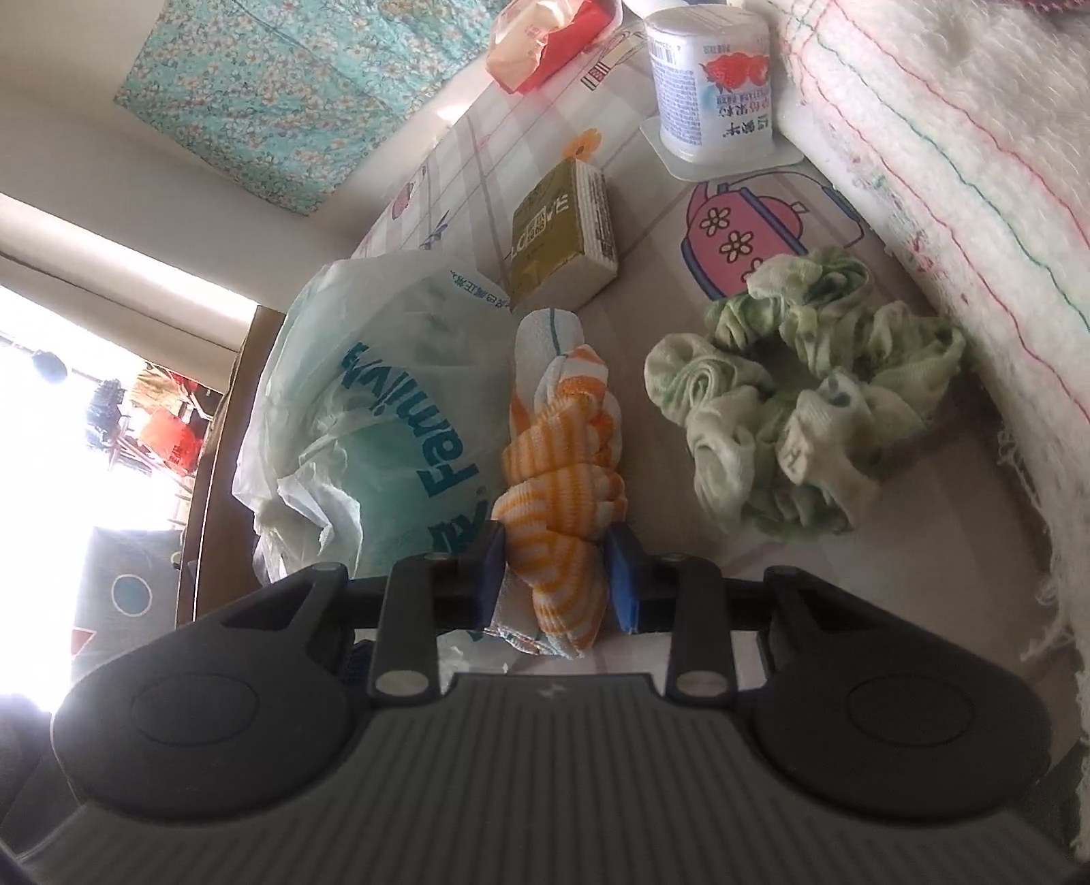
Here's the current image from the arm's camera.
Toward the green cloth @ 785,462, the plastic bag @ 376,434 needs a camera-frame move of 0.120 metres right, 0.003 metres down and 0.090 metres back.
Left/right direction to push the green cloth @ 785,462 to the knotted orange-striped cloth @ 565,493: left.
